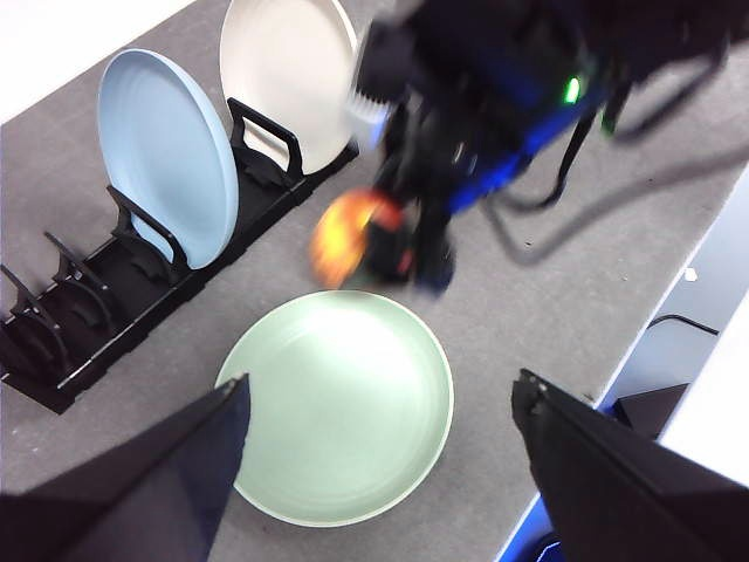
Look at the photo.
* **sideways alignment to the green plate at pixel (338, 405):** 4 cm to the left
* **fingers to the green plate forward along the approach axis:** 28 cm
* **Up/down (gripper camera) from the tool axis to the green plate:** Down
